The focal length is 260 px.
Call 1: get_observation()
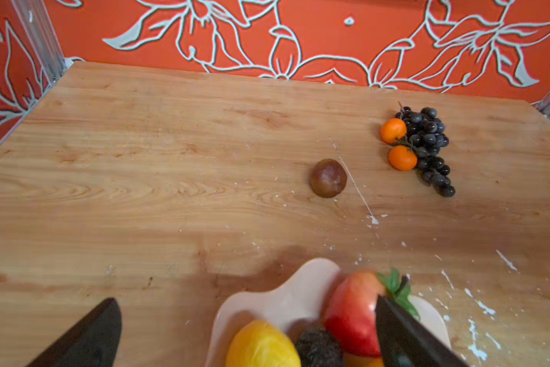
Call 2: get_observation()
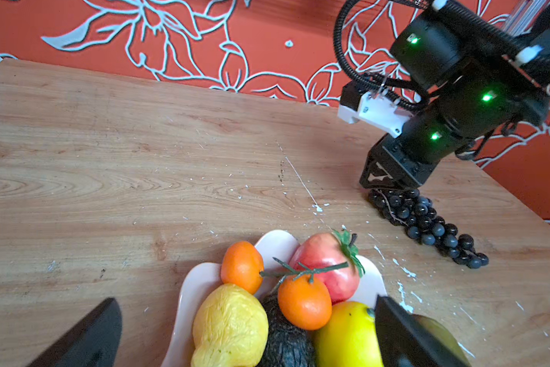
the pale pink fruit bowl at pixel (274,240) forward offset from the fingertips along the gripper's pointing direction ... 147 millimetres
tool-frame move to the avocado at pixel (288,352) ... right by 34 millimetres, down by 122 millimetres and forward by 54 millimetres
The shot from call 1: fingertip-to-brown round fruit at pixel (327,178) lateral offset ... right by 118 millimetres
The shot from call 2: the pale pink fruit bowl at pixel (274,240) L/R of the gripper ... right
